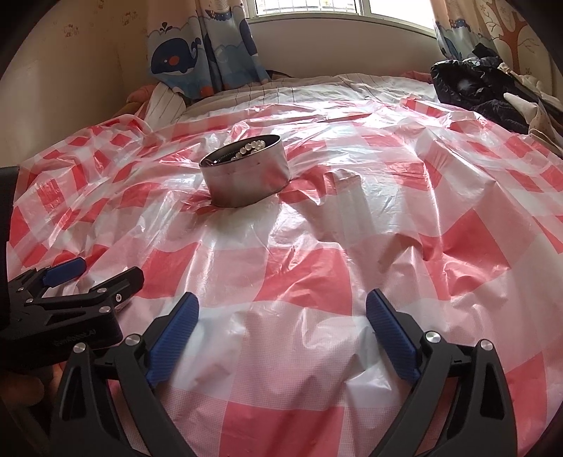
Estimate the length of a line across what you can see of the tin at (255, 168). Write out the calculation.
Physical size ~ 9.1 cm
Edges: (206, 185), (286, 158)
Apparent size = sqrt((286 - 206)**2 + (185 - 158)**2) = 84 px
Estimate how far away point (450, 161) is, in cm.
14.9
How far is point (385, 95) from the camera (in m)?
0.573
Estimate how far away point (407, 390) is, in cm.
6.8
